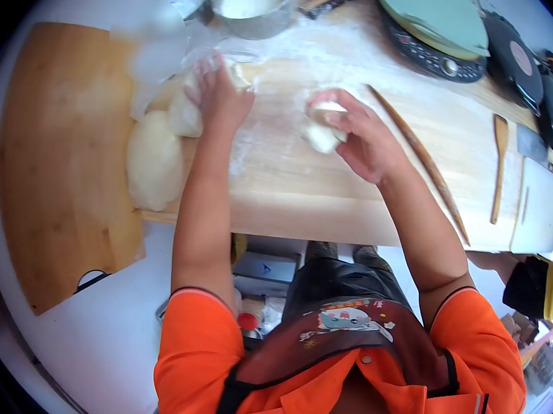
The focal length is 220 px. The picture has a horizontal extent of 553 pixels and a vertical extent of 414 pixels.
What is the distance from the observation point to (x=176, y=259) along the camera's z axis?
0.287m

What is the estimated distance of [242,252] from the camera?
1072mm

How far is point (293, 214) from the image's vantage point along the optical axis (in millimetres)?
441

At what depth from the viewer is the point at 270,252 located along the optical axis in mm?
1291

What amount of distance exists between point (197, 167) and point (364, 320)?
33.6cm

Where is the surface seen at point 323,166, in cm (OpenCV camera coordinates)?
(9.2, -8.1, 41.3)

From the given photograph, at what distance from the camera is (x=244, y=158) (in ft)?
1.411

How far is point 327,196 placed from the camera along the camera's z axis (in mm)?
432

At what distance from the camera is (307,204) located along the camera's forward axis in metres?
0.437

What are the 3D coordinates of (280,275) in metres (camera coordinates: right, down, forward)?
(0.019, 0.395, 1.202)

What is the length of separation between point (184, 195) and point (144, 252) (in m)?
0.335

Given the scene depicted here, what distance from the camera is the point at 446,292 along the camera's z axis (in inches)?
8.93

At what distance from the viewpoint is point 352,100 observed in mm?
223

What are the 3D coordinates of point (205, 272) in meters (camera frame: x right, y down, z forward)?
(-0.102, 0.092, 0.285)
